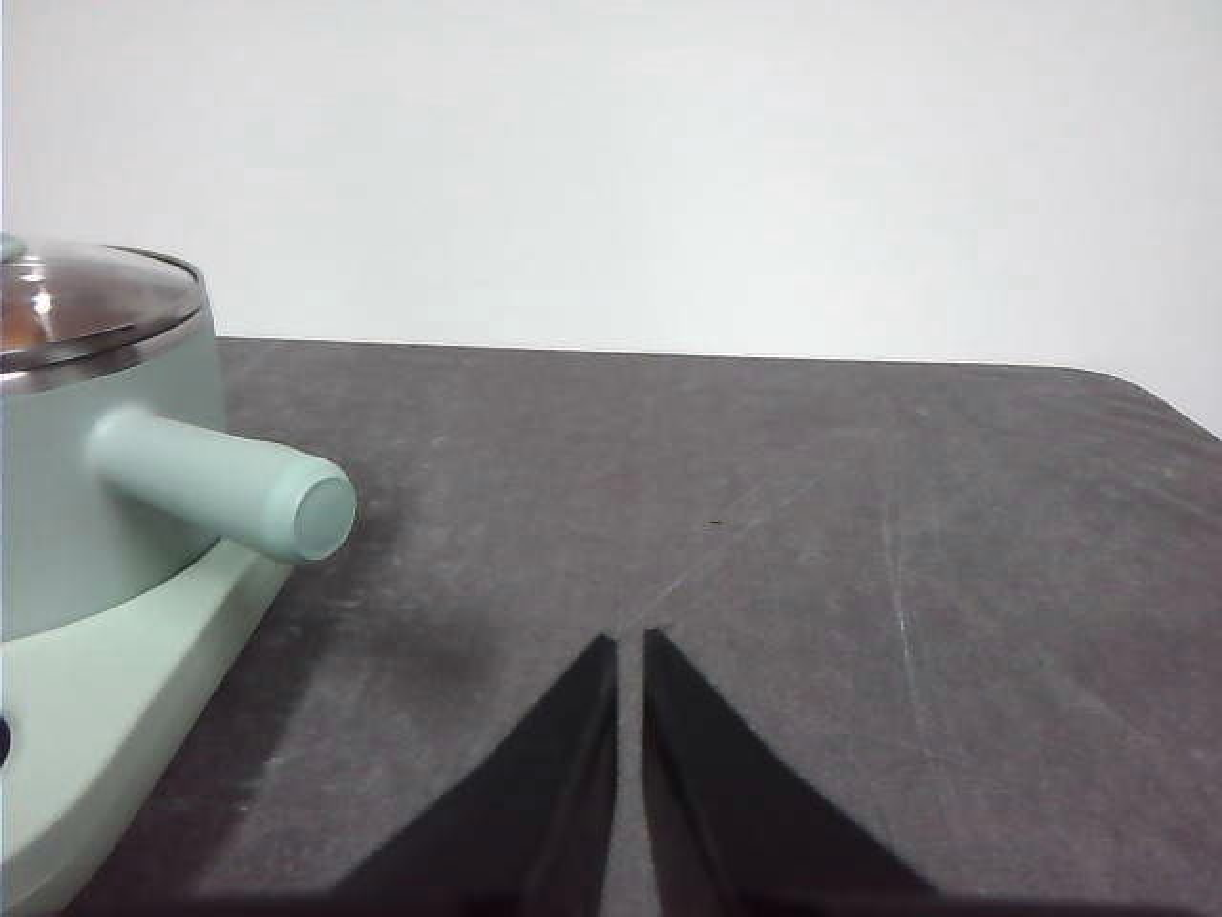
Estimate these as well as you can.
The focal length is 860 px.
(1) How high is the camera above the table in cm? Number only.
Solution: 23
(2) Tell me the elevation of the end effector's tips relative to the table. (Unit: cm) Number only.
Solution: 15
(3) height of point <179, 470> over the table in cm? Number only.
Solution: 11
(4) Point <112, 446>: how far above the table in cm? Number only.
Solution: 11
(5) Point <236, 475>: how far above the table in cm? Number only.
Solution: 12
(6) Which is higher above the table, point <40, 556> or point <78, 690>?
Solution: point <40, 556>
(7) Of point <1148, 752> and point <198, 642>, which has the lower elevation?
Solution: point <1148, 752>
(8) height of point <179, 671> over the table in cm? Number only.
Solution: 5
